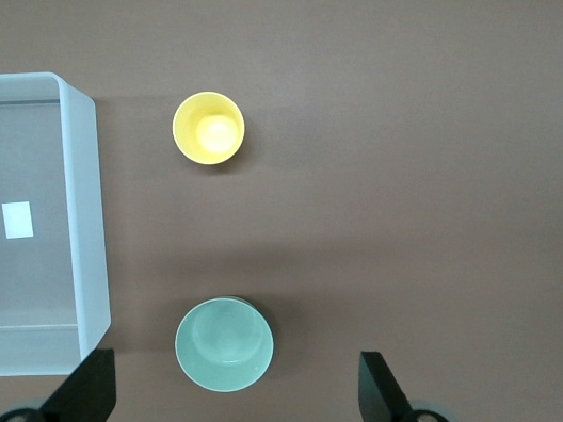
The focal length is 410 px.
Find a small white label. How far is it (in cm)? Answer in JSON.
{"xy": [18, 220], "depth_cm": 52.8}
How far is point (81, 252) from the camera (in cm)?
44.3
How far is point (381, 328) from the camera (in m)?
0.546
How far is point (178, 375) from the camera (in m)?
0.553
